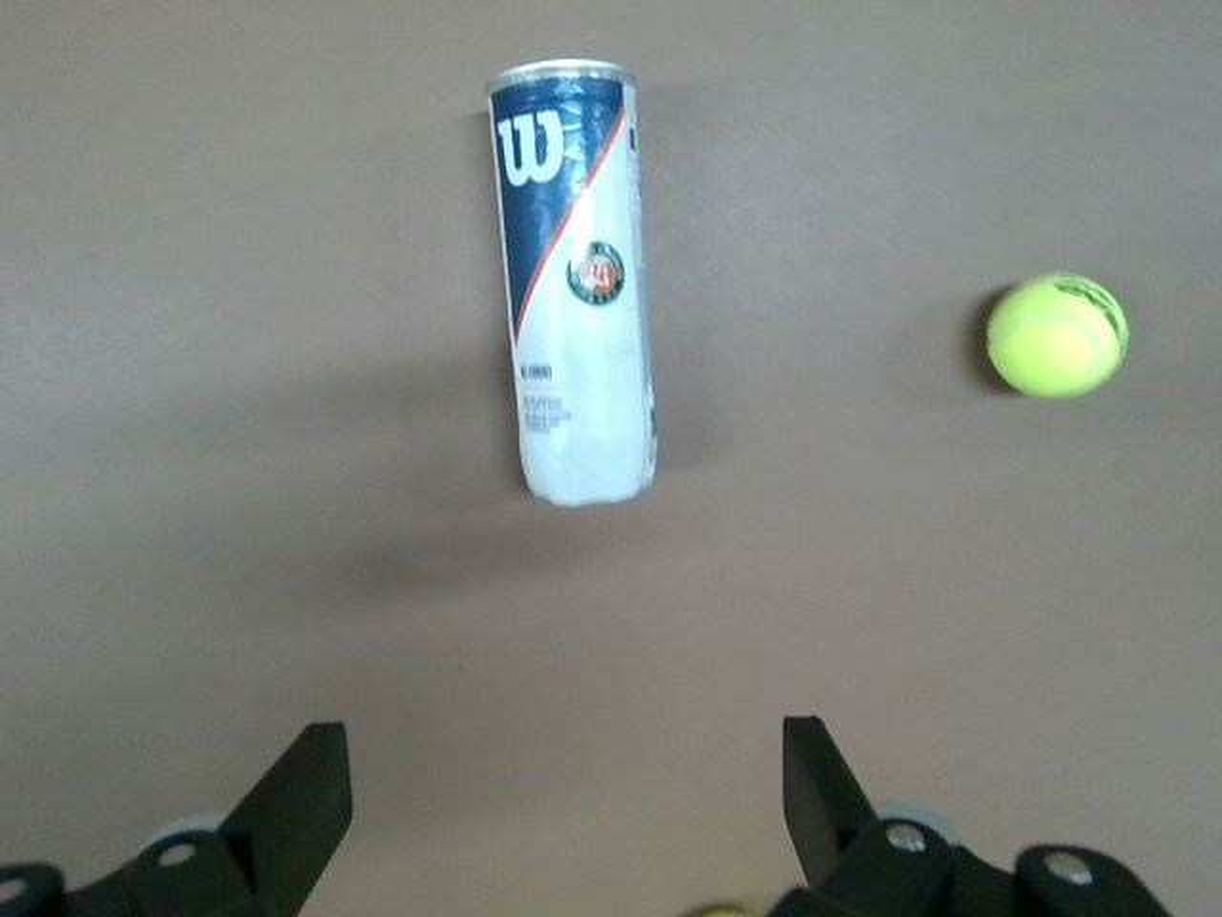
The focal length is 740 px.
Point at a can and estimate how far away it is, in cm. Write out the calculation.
Position in the image: (562, 113)
Edges: (558, 59), (597, 501)
Span in pixels = sqrt((597 - 558)^2 + (501 - 59)^2) = 444 px
True span ≈ 20.8 cm
Depth = focal length * true span / span in pixels = 740 * 20.8 / 444 = 34.7 cm
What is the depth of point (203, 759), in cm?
47.3
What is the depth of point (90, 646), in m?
0.45
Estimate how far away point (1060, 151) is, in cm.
41.7
